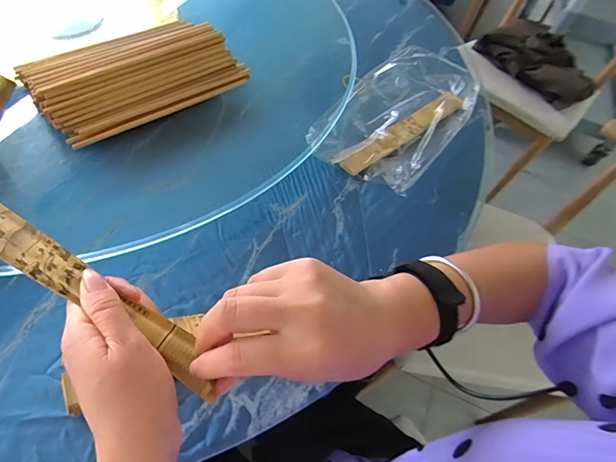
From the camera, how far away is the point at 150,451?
0.199 metres

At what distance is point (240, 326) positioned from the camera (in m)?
0.210

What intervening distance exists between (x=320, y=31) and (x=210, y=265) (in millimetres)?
500

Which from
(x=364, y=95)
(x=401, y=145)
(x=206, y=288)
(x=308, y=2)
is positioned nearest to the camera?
(x=206, y=288)

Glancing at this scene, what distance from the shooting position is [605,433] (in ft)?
0.814

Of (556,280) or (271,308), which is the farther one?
(556,280)

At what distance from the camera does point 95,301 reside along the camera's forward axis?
224mm

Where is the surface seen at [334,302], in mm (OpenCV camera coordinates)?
(14, 40, 227)

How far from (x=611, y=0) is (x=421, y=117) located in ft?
4.661

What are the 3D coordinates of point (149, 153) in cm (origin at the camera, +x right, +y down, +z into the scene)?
(-21.1, -10.3, 51.5)

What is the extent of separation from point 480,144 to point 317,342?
1.871 feet

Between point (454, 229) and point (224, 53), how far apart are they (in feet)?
1.328

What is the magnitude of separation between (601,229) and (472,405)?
33.91 inches

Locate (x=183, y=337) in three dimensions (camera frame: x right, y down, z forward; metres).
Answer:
(-0.079, 0.067, 0.245)

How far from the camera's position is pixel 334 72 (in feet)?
2.224

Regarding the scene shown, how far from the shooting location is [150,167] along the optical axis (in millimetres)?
505

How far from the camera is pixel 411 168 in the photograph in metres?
0.556

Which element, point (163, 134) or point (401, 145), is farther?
point (401, 145)

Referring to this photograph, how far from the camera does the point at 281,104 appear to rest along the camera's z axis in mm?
628

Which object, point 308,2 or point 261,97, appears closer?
point 261,97

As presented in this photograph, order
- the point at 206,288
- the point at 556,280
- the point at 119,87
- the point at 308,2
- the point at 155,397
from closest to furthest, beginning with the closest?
the point at 155,397, the point at 556,280, the point at 206,288, the point at 119,87, the point at 308,2

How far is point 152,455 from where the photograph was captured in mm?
199

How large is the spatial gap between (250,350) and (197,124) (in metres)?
0.447
